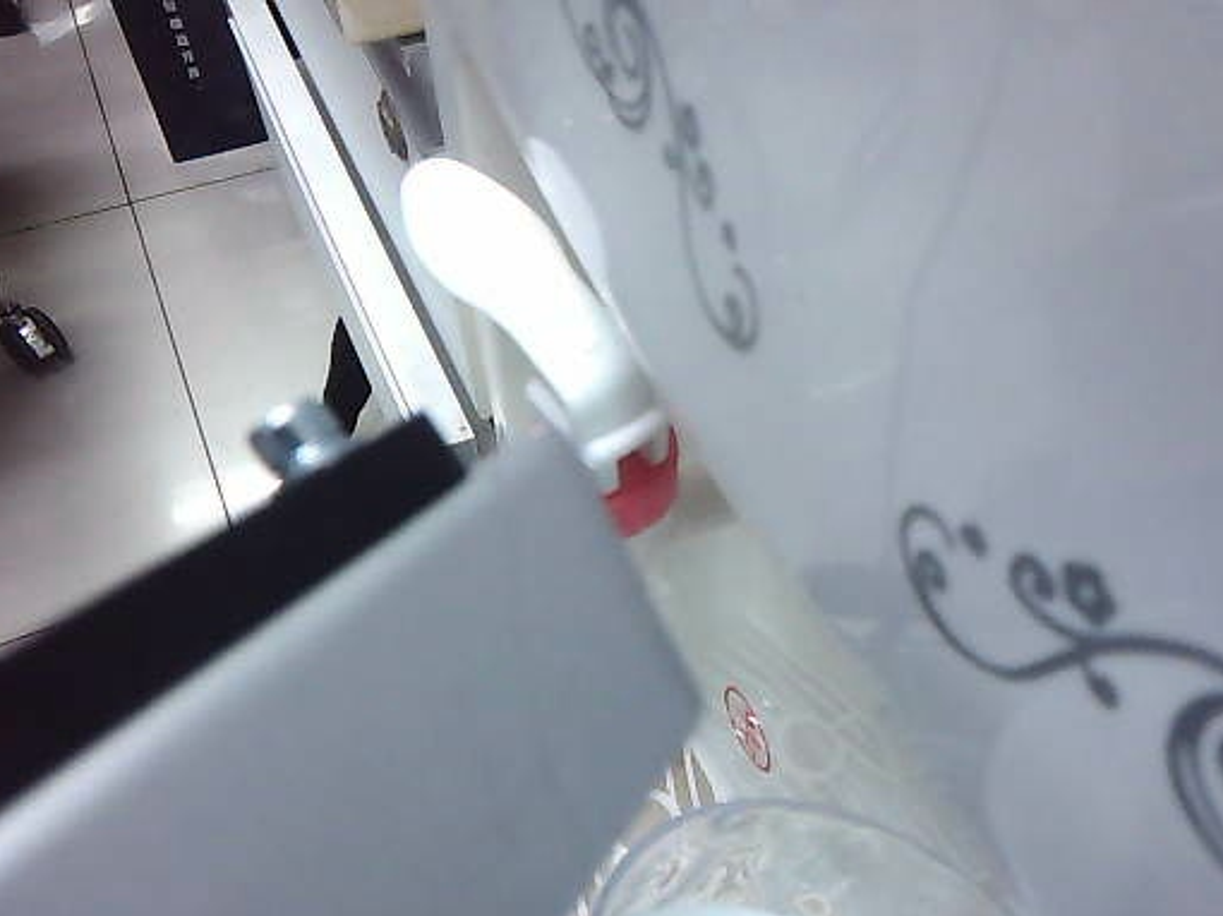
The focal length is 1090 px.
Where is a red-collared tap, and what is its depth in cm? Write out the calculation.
Pixel: (634, 480)
Endpoints: (424, 161), (673, 499)
Apparent size = √((673 − 424)² + (499 − 161)²) = 420 px
Real size ≈ 6.5 cm
Distance = focal length × real size ÷ apparent size = 1090 × 6.5 ÷ 420 = 16.9 cm
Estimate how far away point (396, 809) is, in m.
0.049
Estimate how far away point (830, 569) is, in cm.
10.5
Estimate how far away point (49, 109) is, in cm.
153.6
